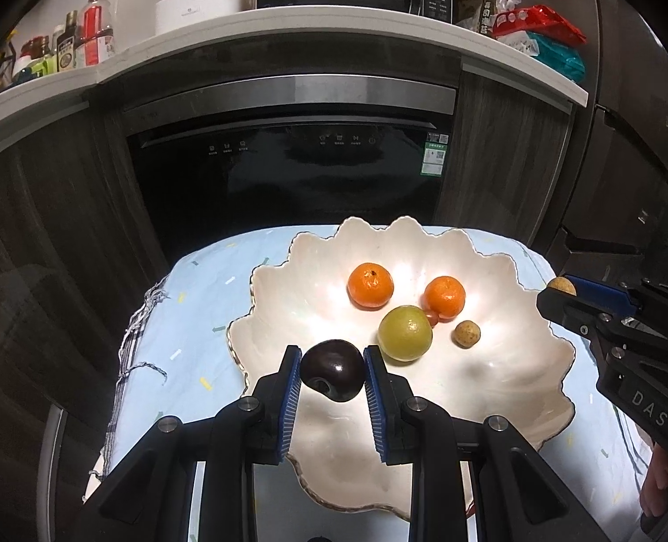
The 3D distance between the small brown fruit seen at (466, 334) and the white scalloped bowl seen at (543, 368) comes to 3.4 inches.
The small brown fruit seen at (466, 334) appears at a camera distance of 8.9 inches.
Between the white scalloped bowl seen at (543, 368) and the black oven seen at (287, 169), the lens is nearest to the white scalloped bowl.
Relative to the camera, the dark plum seen at (333, 370) sits at a depth of 4.0 inches.
From the viewpoint, the light blue cloth seen at (194, 302) is farther than the spot at pixel (188, 483) by approximately 9.0 inches.
